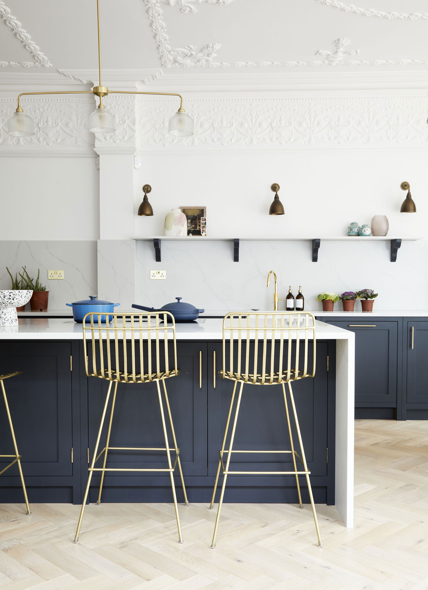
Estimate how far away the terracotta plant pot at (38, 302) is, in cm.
441.0
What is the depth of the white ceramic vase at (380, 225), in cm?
438.3
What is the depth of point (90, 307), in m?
2.578
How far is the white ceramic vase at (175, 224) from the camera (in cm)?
438.3
